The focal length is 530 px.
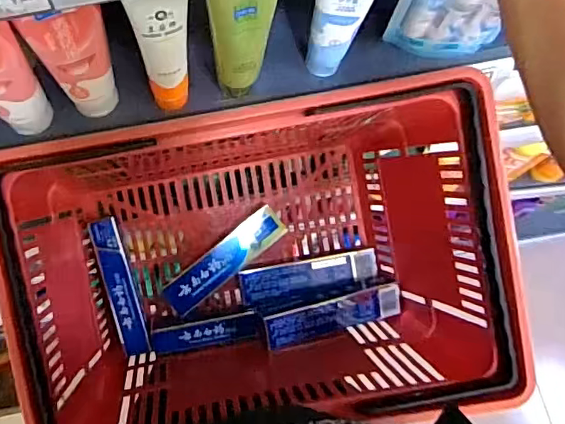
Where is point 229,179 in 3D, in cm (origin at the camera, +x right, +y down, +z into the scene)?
(-7.5, -4.4, 72.2)

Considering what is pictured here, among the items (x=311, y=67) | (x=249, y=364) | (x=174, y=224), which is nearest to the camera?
(x=311, y=67)

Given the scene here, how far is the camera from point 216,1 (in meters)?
0.366

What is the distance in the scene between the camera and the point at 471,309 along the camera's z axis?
0.599m

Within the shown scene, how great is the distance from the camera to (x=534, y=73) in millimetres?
278

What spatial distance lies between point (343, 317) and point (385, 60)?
32.4 centimetres

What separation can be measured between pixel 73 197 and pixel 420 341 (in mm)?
466

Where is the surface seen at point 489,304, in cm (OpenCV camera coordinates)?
(19.8, 9.0, 56.1)

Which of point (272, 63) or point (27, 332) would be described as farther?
point (272, 63)

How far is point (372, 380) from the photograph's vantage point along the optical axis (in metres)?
0.574

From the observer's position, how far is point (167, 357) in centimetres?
67.2

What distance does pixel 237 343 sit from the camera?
686mm

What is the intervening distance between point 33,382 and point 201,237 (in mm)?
316

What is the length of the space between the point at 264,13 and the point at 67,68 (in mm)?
161

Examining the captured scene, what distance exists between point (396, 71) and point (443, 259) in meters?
0.216

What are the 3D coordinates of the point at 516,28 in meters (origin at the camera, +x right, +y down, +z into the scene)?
(0.110, -0.088, 0.275)

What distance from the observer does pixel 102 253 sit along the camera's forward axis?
65.2 cm

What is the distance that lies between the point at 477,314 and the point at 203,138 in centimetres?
33.8

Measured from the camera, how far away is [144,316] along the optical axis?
68.0cm

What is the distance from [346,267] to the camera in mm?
728

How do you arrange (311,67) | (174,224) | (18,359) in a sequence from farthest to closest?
(174,224) → (311,67) → (18,359)

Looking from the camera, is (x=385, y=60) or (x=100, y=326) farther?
(x=100, y=326)

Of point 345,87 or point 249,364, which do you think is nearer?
point 345,87
